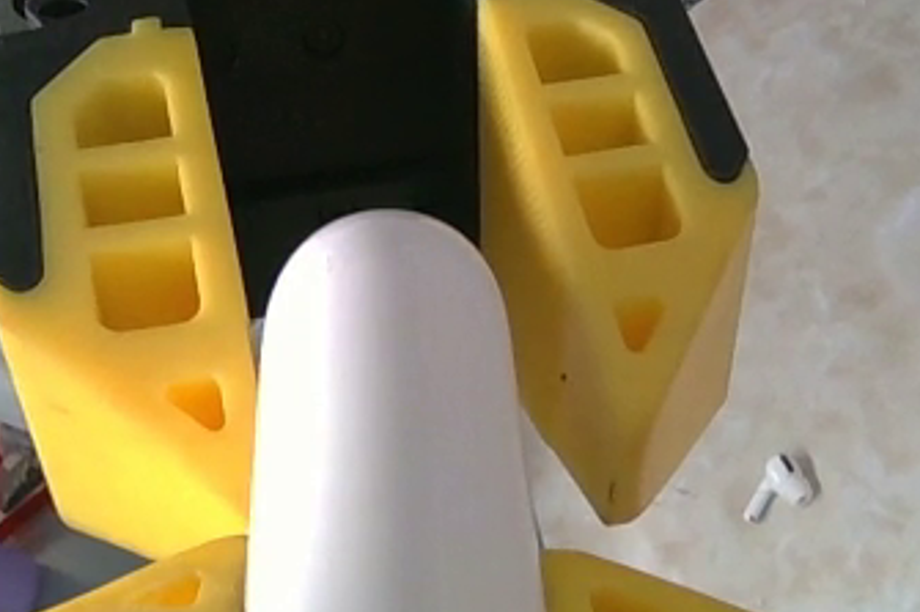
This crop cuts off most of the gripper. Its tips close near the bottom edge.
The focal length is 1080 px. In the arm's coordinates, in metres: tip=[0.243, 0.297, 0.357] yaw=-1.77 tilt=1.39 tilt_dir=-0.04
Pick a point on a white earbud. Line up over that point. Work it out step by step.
White earbud: at (786, 481)
Going straight down, the gripper lands at: (406, 606)
Gap right in the image ≈ -0.071 m, after correcting for the viewing angle (in raw pixels, the point is right of the landing spot)
Gap up in the image ≈ 0.223 m
Image right, in the arm's axes = (cos(yaw), sin(yaw)) = (cos(-1.77), sin(-1.77)) = (-0.198, -0.980)
Image up, in the arm's axes = (-sin(yaw), cos(yaw)) = (0.980, -0.198)
Move = gap right × image right + gap up × image up = -0.071 × (-0.198, -0.980) + 0.223 × (0.980, -0.198) = (0.233, 0.025) m
Goal = tip + move = (0.243, 0.297) + (0.233, 0.025) = (0.476, 0.322) m
Distance to move = √(0.233² + 0.025²) = 0.234 m
Lined up already (within 0.02 m)? 0.234 ≥ 0.02, so no
